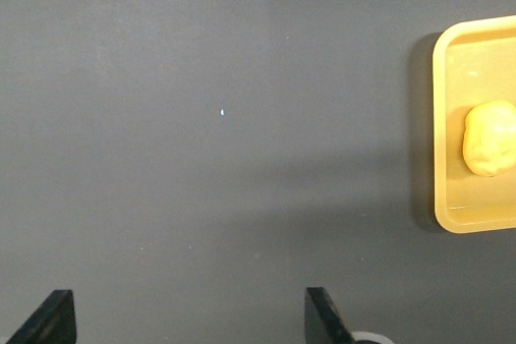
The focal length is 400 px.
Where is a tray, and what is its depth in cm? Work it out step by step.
Location: (484, 61)
Edges: (485, 19), (485, 229)
Apparent size = 229 − 19 = 210 px
Real size ≈ 26.3 cm
Distance from the camera = focal length × real size ÷ apparent size = 400 × 26.3 ÷ 210 = 50.1 cm
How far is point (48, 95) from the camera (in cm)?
50.9
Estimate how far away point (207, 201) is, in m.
0.537
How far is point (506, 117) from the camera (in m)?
0.463
